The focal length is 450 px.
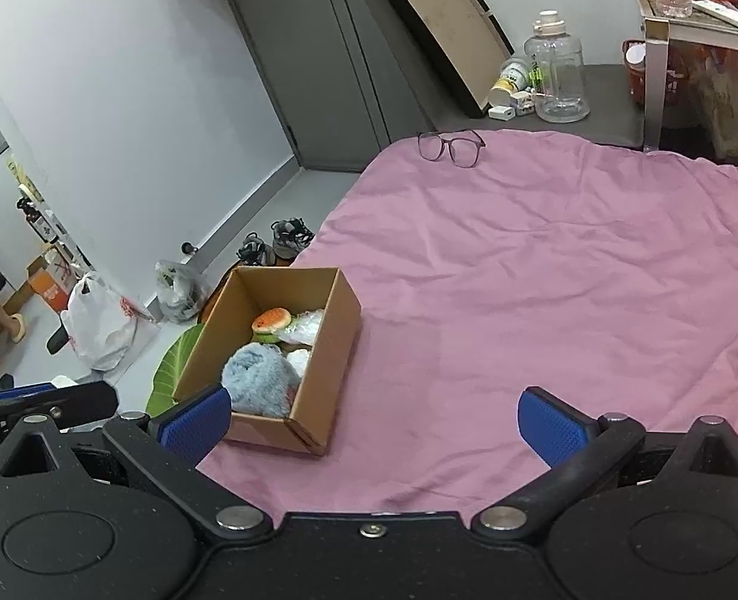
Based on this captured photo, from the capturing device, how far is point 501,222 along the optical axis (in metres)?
0.61

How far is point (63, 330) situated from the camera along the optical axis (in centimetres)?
157.9

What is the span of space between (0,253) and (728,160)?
2.98 metres

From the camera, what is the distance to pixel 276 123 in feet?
5.75

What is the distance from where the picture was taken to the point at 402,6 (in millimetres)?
785

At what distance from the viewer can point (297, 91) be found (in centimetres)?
160.0

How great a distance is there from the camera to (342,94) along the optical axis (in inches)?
59.37

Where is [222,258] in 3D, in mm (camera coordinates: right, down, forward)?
(-545, -152, 1614)

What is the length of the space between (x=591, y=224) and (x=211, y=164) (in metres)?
1.39

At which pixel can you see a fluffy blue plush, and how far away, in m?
[260, 380], 0.444 m

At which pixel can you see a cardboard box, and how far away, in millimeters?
(341, 317), 510 millimeters

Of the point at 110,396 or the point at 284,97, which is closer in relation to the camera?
the point at 110,396

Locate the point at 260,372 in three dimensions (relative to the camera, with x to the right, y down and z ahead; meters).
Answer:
(-0.111, 0.074, 0.449)

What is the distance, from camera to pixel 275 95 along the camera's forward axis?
1675 millimetres

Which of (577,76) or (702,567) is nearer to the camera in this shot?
(702,567)

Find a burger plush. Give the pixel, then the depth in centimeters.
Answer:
[270,319], 56.1 centimeters

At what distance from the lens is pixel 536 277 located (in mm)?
528

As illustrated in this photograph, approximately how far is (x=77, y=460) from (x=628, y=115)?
993 mm

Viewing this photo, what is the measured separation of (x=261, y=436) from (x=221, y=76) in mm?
1478

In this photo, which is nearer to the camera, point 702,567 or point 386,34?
point 702,567
